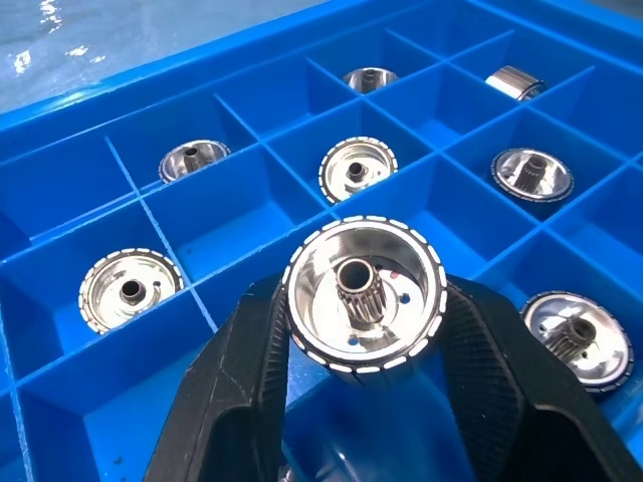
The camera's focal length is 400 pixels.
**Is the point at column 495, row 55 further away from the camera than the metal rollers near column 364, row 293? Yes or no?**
yes

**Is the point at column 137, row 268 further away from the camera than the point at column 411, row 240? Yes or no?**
yes

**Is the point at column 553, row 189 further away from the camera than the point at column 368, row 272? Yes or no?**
yes

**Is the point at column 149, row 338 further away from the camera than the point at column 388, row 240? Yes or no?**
yes

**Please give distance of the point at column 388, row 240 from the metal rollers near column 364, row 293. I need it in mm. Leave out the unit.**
18

